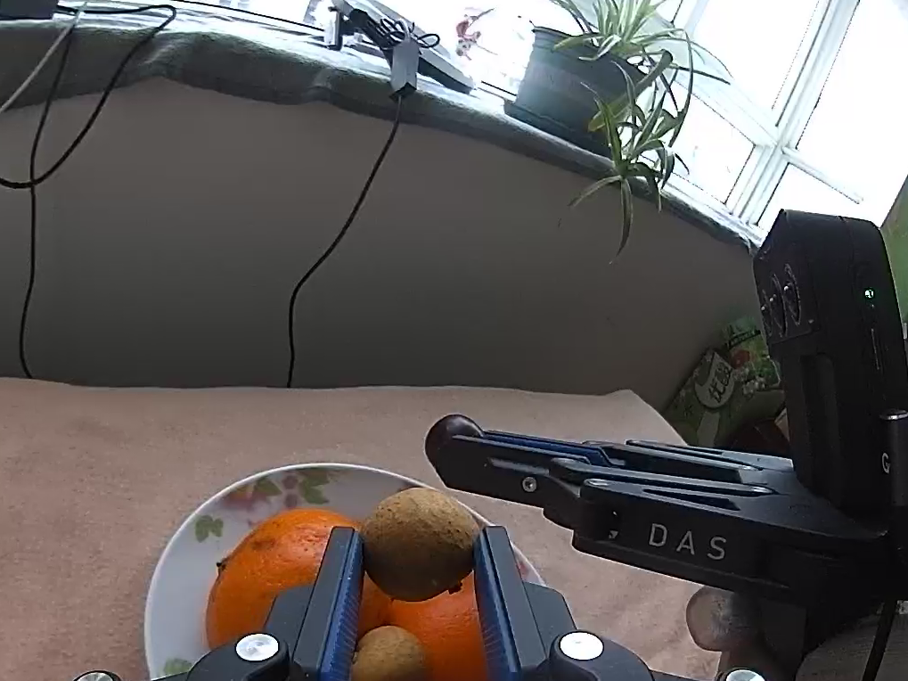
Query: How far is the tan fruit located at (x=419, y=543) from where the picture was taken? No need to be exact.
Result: 12 centimetres.
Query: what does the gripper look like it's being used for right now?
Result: it's holding a small round brown fruit over a plate of fruit.
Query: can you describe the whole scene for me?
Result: a gripper is holding a small round brown fruit above a floral white plate with orange fruits and another brown one, all on a pinkish cloth. a second black gripper with "das" written on it reaches in from the right. behind them is a plain wall with dangling black cables, and a potted plant sits on the ledge by a bright window.
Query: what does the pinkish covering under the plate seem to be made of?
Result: soft fabric, like a fleece or blanket
